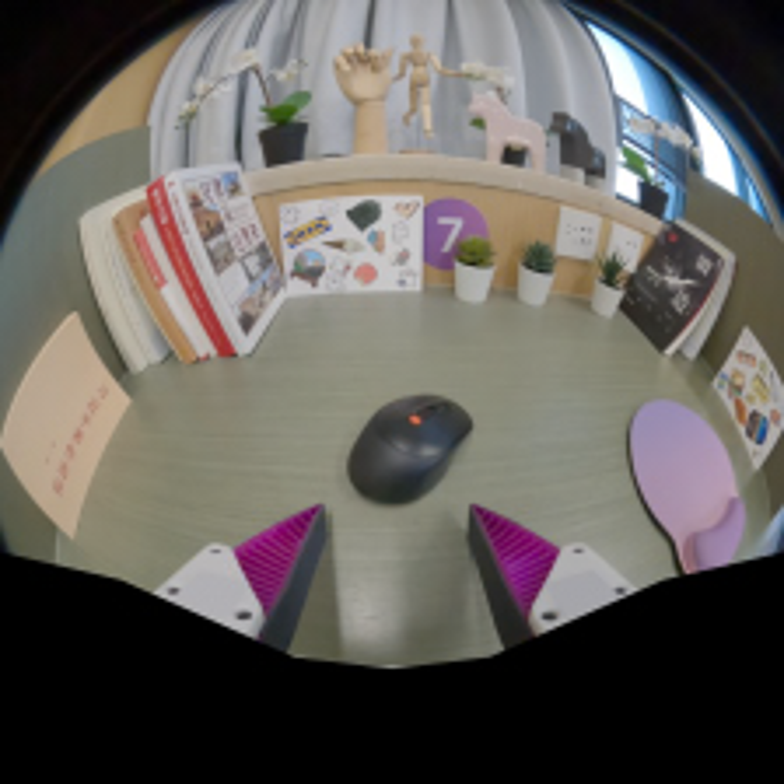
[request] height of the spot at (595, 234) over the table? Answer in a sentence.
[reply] It's 13.0cm up.
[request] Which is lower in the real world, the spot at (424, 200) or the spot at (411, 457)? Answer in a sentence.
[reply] It's the spot at (411, 457).
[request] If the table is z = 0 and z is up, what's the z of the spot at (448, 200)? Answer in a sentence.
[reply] It's 14.3cm up.
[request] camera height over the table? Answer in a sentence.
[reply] The camera is at 20.2cm.
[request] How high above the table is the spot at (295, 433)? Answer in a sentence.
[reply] Its height is 0.0cm.
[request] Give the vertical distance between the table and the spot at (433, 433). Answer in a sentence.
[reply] It's 3.7cm up.
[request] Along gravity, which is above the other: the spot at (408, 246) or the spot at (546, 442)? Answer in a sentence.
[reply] The spot at (408, 246) is higher.
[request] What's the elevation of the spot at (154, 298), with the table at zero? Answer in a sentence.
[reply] It's 10.2cm up.
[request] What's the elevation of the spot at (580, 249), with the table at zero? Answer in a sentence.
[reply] It's 9.5cm up.
